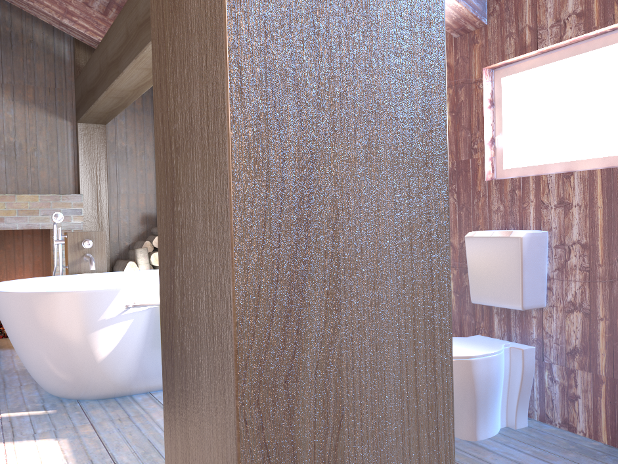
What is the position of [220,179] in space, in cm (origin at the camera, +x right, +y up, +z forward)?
(-8, 5, 53)

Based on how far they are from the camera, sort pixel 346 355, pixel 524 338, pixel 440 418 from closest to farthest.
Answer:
pixel 346 355 < pixel 440 418 < pixel 524 338

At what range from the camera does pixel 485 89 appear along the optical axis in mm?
3031

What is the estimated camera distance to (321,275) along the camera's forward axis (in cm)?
56

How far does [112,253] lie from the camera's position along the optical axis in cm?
574

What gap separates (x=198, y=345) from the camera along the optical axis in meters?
0.61

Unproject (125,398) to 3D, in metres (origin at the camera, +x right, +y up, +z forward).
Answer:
(-1.05, -0.95, 3.31)

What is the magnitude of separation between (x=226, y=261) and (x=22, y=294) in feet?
9.46

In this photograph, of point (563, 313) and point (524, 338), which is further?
point (524, 338)

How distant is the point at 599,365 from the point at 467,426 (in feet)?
2.02

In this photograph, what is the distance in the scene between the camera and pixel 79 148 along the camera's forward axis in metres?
5.50

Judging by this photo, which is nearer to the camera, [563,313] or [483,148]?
[563,313]

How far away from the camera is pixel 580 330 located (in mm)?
2571

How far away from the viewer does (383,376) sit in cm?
59

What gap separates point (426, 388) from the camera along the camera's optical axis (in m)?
0.62

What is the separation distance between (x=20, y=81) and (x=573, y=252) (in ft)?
16.2

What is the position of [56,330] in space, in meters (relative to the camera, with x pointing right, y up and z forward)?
(-1.33, -0.52, 3.06)

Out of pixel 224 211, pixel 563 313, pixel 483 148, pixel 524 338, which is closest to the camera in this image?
pixel 224 211

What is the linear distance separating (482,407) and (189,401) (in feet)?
7.11

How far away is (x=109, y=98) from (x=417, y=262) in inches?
171

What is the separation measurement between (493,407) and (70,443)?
1.91 meters

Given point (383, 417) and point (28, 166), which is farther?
point (28, 166)

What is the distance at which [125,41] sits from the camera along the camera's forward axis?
3.67 meters
